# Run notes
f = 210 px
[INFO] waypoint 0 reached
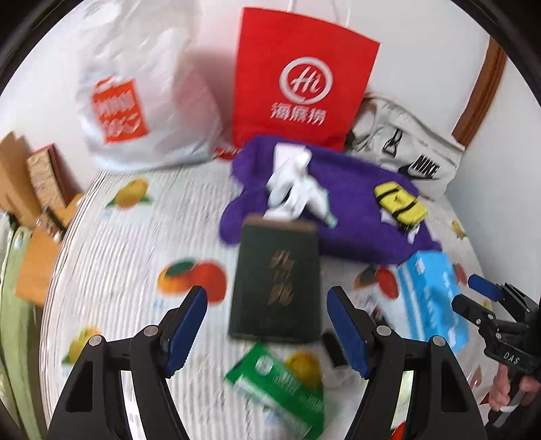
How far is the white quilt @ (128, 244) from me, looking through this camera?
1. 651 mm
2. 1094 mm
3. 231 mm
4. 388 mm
3.
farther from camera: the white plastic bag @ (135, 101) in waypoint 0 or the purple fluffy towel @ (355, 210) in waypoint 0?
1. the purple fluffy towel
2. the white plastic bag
1.
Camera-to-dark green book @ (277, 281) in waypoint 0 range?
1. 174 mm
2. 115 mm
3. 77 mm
1.
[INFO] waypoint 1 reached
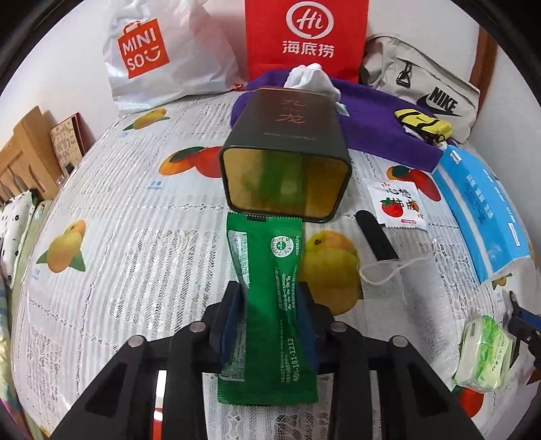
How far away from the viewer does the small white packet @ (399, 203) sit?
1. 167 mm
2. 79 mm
1.
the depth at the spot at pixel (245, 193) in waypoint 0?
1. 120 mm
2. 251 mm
2.
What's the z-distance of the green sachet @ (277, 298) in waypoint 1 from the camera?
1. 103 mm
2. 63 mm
1.
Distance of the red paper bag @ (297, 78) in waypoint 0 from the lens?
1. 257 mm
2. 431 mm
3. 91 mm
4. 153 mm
1.
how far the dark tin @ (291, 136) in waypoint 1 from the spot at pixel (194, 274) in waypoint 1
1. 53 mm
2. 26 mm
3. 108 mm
3.
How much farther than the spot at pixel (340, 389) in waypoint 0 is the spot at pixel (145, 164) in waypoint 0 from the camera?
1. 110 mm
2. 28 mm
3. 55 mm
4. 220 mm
1.
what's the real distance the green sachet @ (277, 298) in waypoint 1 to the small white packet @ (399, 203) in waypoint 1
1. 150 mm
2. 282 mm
1.
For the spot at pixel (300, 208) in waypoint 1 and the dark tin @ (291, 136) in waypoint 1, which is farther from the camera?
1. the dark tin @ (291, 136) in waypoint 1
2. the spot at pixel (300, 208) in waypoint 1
2.
